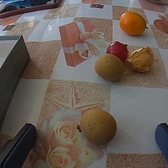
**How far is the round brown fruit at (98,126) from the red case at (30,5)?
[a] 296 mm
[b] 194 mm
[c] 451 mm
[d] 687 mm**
a

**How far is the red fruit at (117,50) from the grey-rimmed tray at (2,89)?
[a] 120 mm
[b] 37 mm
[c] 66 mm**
a

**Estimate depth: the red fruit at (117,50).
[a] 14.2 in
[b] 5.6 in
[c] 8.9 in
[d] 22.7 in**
b

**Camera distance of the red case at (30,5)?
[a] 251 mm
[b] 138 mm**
a

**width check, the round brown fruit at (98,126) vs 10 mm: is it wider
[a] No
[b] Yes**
b

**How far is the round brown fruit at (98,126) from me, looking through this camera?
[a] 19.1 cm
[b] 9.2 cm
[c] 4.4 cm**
b

